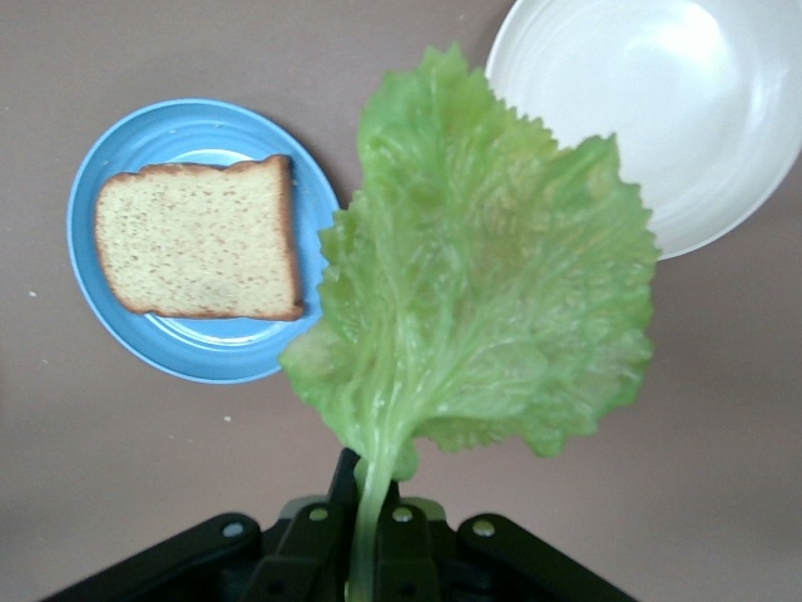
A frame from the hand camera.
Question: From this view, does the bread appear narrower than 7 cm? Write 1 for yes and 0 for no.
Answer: 0

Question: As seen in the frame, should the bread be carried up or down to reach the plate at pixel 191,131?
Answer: up

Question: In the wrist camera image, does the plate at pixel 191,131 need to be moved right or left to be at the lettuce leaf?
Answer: right

